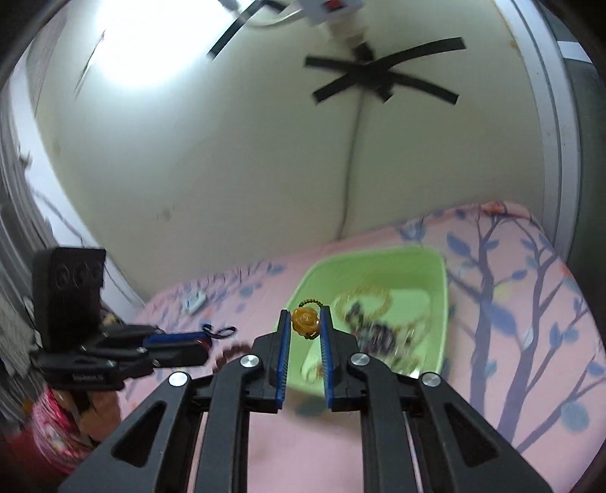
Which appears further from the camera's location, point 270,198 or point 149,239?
point 149,239

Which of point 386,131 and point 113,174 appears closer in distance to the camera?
point 386,131

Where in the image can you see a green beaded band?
(305, 320)

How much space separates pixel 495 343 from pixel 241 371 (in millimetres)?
220

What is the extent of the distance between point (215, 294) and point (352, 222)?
1.171ft

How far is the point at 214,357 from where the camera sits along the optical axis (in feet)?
1.114

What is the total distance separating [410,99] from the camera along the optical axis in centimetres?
23.1

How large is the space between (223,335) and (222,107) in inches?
15.03

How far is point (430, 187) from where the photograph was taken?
305mm

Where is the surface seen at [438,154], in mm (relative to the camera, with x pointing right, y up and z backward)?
(192, 150, -269)

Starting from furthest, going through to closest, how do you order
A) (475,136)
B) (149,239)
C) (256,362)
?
(149,239), (475,136), (256,362)

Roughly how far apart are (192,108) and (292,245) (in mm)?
320

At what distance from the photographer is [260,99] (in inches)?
10.93

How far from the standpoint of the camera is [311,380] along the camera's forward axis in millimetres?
228

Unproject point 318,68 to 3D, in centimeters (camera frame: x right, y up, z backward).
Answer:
(1.8, 25.5, -23.2)

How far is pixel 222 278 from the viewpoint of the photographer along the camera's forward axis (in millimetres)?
575

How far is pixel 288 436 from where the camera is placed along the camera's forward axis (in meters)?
0.187

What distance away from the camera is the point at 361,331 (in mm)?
246
